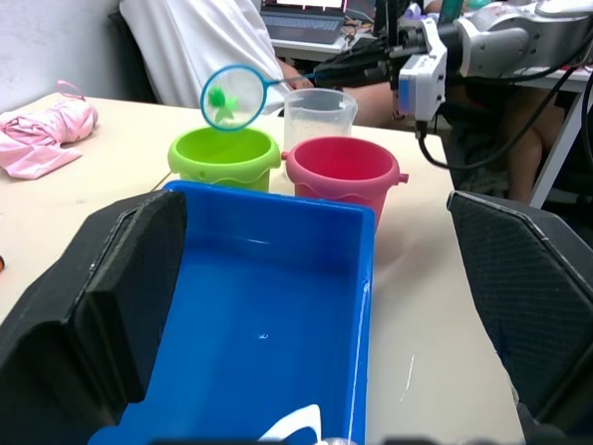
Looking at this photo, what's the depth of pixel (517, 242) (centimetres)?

Depth: 7.2 centimetres.

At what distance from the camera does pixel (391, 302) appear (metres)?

About 0.350 metres from the camera.

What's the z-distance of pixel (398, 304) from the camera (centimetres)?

I'd estimate 34.8 centimetres.

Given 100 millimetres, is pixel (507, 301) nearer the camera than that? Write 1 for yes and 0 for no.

1

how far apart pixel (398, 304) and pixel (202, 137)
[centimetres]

~26.8 centimetres

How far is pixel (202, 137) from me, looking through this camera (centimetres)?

The depth is 43.2 centimetres.

